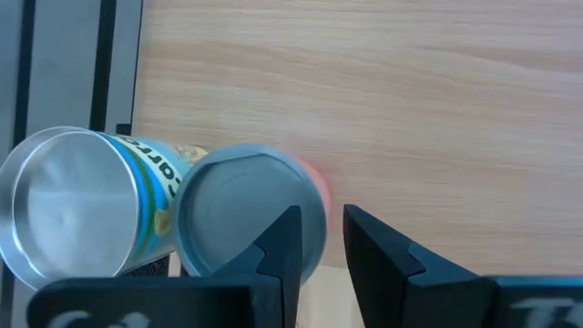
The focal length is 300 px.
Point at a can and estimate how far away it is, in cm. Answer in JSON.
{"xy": [248, 181], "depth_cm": 12.3}
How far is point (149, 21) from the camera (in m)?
0.229
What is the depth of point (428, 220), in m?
0.187
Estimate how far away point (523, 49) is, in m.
0.180
